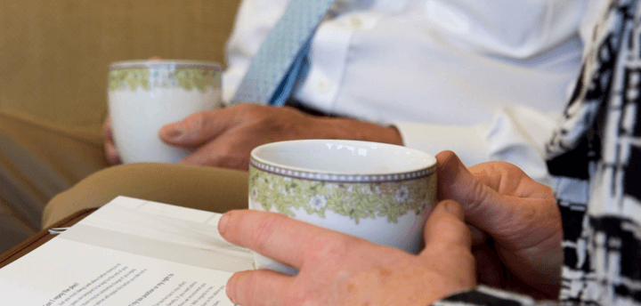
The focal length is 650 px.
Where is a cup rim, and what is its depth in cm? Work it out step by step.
Pixel: (342, 174)
Edges: (249, 160), (434, 167)
Size in the image = √((434 - 249)² + (167 - 160)²) = 185 px
True size ≈ 8.7 cm
Distance from the camera = focal length · true size / size in the image = 650 · 8.7 / 185 = 30.6 cm
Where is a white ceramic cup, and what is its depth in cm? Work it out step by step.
Pixel: (345, 189)
Edges: (249, 179), (434, 198)
Size in the image = √((434 - 249)² + (198 - 179)²) = 186 px
True size ≈ 8.9 cm
Distance from the camera = focal length · true size / size in the image = 650 · 8.9 / 186 = 31.1 cm
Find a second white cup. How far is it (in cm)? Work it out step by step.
Pixel: (158, 103)
Edges: (114, 140), (212, 62)
Size in the image = √((212 - 114)² + (140 - 62)²) = 125 px
True size ≈ 10.3 cm
Distance from the camera = focal length · true size / size in the image = 650 · 10.3 / 125 = 53.6 cm
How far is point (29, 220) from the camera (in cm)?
56.5
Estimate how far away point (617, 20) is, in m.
0.279
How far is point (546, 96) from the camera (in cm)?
71.6
